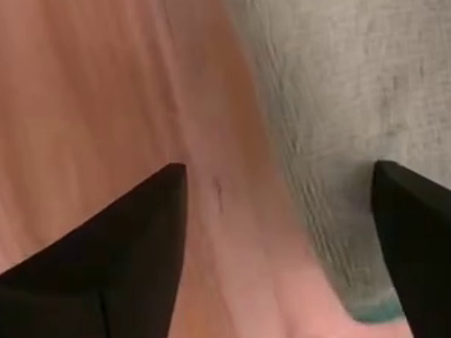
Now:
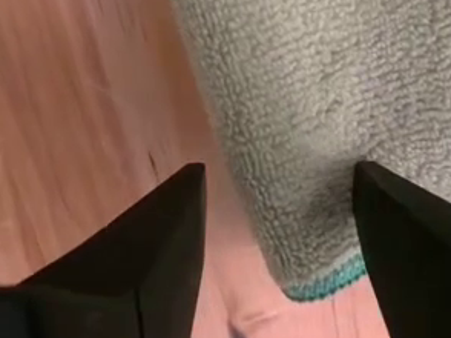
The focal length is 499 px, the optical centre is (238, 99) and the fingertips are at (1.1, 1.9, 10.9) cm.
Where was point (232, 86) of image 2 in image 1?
[287, 108]
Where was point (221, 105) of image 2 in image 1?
[278, 128]
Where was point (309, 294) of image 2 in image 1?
[376, 315]
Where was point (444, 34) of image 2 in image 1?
out of view
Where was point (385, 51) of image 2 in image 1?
out of view
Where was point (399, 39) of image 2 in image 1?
out of view
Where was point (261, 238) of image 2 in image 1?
[321, 257]
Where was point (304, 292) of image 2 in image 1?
[371, 313]
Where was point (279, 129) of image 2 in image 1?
[335, 149]
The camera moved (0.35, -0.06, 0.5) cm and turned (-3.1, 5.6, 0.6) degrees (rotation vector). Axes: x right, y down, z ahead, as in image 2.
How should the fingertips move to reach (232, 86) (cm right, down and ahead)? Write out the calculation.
Match in image 1: (287, 108)
Lens distortion: small
Corrected for the turn = (287, 108) rotated by (3.1, -5.6, -0.6) degrees = (238, 81)
Shift in x = 238 − 232 = 6 px, too small to triangulate
Estimated depth ≈ 11.3 cm
Right of the camera = (x − centre x) × depth / focal length = (232 − 238) × 11.3 / 499 = -0.1 cm
Down from the camera = (y − centre y) × depth / focal length = (86 − 99) × 11.3 / 499 = -0.3 cm
From the fingertips = (right, down, depth) − fingertips = (-0.1, -0.3, 11.3) − (1.1, 1.9, 10.9) = (-1.2, -2.2, 0.4) cm
Would the fingertips close on that exact spot? no
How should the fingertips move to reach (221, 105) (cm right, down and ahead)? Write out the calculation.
Match in image 1: (278, 128)
Lens distortion: small
Corrected for the turn = (278, 128) rotated by (3.1, -5.6, -0.6) degrees = (229, 101)
Shift in x = 229 − 221 = 8 px, too small to triangulate
Estimated depth ≈ 11.5 cm
Right of the camera = (x − centre x) × depth / focal length = (221 − 238) × 11.5 / 499 = -0.4 cm
Down from the camera = (y − centre y) × depth / focal length = (105 − 99) × 11.5 / 499 = 0.1 cm
From the fingertips = (right, down, depth) − fingertips = (-0.4, 0.1, 11.5) − (1.1, 1.9, 10.9) = (-1.5, -1.8, 0.6) cm
Would the fingertips close on that exact spot? maybe
